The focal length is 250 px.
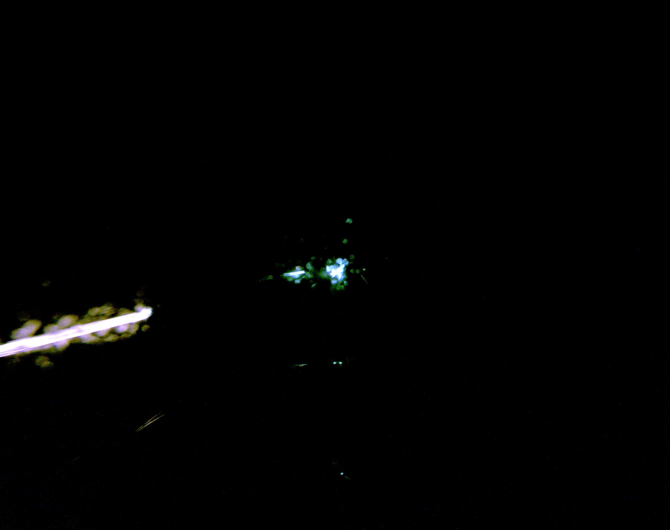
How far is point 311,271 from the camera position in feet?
112

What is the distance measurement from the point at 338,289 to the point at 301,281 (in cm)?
1886

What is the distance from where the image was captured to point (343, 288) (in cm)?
1589

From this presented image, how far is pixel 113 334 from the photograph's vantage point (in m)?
4.17

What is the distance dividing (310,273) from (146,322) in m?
29.7

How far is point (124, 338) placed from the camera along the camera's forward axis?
14.0 feet

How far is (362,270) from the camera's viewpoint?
142 feet

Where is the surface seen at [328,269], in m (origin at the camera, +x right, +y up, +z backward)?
(-2.82, -1.31, -61.79)

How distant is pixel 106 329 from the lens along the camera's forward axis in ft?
13.6

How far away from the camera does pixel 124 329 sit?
4.22 metres

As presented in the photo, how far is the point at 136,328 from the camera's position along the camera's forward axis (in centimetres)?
425

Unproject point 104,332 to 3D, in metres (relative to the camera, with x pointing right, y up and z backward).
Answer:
(-3.90, -1.13, -4.15)

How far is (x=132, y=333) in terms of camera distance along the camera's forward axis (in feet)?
13.8

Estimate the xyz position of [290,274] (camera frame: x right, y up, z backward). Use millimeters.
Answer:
(-6556, -1485, -33566)
